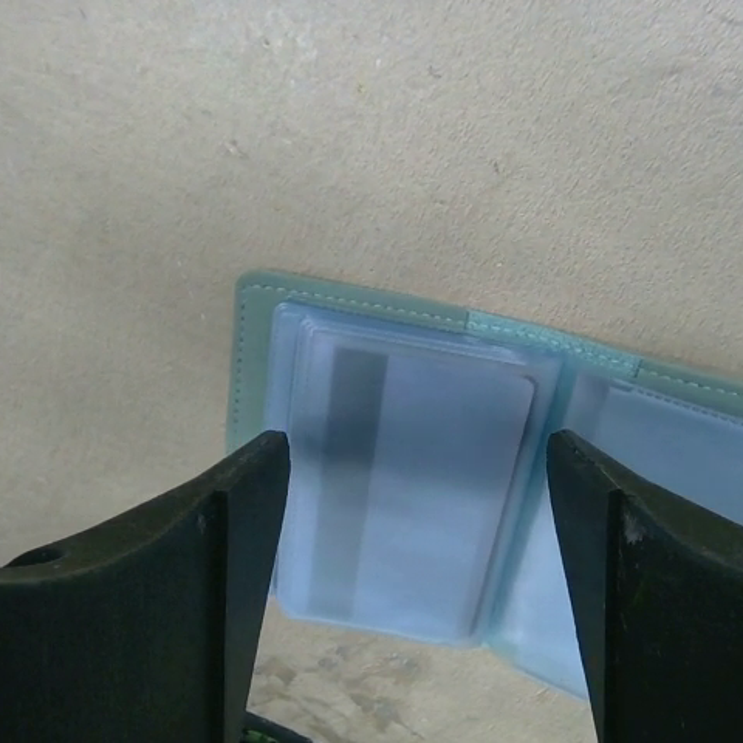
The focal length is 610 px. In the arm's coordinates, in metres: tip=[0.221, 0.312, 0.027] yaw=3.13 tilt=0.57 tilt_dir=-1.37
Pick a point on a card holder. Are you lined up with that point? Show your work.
Card holder: at (417, 406)
Going straight down, the gripper lands at: (420, 435)
Error right in the image ≈ 0.000 m
Error up in the image ≈ 0.008 m
Image right, in the arm's axes = (cos(yaw), sin(yaw)) = (cos(3.13), sin(3.13)) = (-1.000, 0.012)
Image up, in the arm's axes = (-sin(yaw), cos(yaw)) = (-0.012, -1.000)
Move = error right × image right + error up × image up = 0.000 × (-1.000, 0.012) + 0.008 × (-0.012, -1.000) = (0.000, -0.008) m
Goal = tip + move = (0.221, 0.312) + (0.000, -0.008) = (0.221, 0.304) m
Length of the move = √(0.000² + (-0.008)²) = 0.008 m
Lined up (within 0.02 m)? 0.008 < 0.02, so yes
